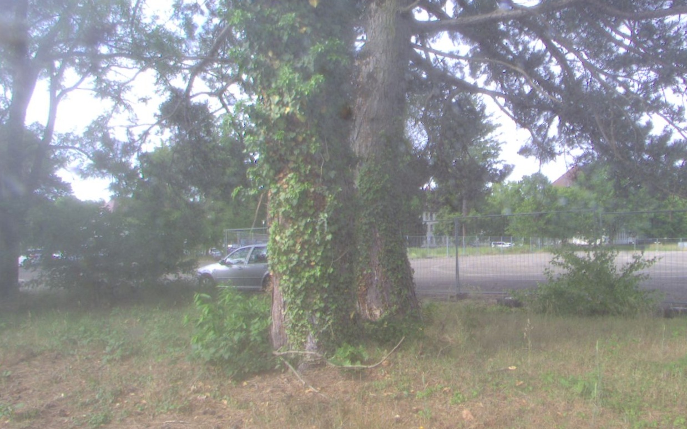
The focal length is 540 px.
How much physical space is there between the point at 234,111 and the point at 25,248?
887 centimetres

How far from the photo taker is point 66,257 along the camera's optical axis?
11.5m

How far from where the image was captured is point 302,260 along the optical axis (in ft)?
15.7

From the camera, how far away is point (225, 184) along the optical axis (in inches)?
489

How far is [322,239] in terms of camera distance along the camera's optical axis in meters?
4.77

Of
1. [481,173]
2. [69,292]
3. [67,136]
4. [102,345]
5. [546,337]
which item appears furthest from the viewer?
[67,136]

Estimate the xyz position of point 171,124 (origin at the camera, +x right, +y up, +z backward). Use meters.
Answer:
(-3.46, 1.75, -11.80)

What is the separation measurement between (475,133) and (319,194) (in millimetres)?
11515

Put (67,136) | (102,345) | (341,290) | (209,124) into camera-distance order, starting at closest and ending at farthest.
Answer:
(341,290) < (102,345) < (209,124) < (67,136)

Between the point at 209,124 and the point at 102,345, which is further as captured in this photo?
the point at 209,124

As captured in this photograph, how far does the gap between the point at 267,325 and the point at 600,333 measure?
13.3 ft

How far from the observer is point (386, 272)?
6.92 m

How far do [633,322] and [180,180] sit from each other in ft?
29.7

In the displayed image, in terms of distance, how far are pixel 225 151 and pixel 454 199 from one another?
614 cm

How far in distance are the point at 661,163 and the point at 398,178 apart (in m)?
5.37

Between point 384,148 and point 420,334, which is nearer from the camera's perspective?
point 420,334

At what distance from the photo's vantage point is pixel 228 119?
4.87 metres

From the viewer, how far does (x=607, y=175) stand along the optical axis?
13095mm

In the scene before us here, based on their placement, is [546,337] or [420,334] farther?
[546,337]

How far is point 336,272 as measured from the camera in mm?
4854

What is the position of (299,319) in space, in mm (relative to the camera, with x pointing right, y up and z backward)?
(-375, -883, -4788)

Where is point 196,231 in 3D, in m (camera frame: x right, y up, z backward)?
(-3.26, -0.39, -12.77)

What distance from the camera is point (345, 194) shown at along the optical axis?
202 inches
